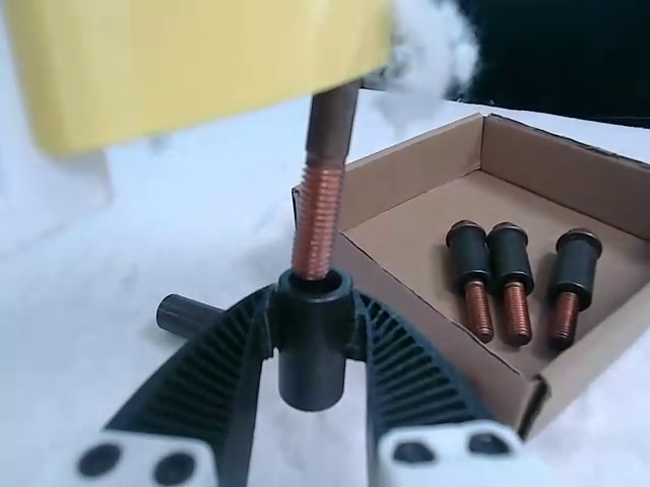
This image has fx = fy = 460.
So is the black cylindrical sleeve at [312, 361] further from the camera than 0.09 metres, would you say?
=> yes
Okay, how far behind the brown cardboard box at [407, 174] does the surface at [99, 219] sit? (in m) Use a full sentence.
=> Seen from the camera, the surface at [99, 219] lies further off than the brown cardboard box at [407, 174] by about 0.045 metres.
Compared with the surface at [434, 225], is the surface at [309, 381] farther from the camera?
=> no
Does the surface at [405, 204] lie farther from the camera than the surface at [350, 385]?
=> yes
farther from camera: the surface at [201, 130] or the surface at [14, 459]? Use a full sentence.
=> Of the surface at [201, 130] and the surface at [14, 459], the one sitting further away is the surface at [201, 130].
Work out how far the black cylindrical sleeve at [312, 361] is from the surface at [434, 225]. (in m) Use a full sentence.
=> The actual distance between the black cylindrical sleeve at [312, 361] and the surface at [434, 225] is close to 0.192 metres.
